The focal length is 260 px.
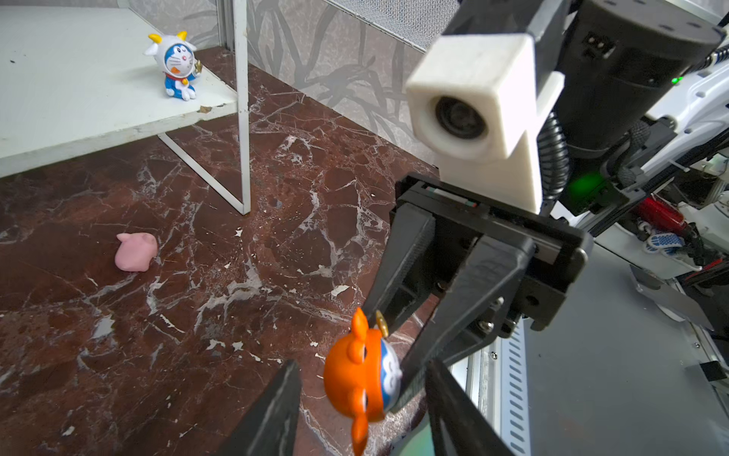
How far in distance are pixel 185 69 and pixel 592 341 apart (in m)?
0.66

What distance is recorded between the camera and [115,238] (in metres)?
0.30

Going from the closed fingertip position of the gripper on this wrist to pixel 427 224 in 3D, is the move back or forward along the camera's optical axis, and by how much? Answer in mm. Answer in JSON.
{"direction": "forward", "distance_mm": 40}

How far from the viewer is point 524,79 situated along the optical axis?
0.07 meters

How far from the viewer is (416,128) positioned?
94mm

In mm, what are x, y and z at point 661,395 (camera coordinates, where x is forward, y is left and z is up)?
(412, -482, -254)

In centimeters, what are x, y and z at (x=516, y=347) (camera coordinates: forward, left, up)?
(38.1, -22.9, -16.8)

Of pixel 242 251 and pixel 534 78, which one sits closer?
pixel 534 78

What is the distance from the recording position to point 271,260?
34.7 cm

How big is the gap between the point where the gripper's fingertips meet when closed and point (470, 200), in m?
0.10

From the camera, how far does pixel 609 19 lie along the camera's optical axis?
0.380 ft

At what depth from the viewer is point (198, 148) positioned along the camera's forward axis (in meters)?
0.42

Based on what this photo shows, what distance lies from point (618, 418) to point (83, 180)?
2.595 feet

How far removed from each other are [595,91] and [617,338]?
0.54 m

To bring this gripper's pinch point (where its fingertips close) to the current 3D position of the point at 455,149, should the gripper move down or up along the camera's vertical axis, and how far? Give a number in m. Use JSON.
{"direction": "up", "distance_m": 0.077}

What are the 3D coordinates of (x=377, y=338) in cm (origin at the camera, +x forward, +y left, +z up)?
(9.6, -0.5, -3.9)

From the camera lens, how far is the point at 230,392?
25.1 cm

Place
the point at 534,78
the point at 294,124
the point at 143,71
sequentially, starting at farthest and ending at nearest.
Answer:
the point at 294,124
the point at 143,71
the point at 534,78

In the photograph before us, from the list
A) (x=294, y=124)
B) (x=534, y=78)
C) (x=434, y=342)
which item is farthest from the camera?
(x=294, y=124)

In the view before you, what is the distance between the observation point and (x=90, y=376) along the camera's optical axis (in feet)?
0.75

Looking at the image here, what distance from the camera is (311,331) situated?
309 mm

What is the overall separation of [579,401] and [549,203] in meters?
0.39

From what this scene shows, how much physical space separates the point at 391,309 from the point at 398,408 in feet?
0.16

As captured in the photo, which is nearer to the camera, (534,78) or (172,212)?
(534,78)

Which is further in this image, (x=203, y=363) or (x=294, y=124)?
(x=294, y=124)

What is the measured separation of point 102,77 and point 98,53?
1.59 inches

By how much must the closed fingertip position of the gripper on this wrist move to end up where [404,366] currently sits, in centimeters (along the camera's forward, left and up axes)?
(1.1, -1.8, -0.3)
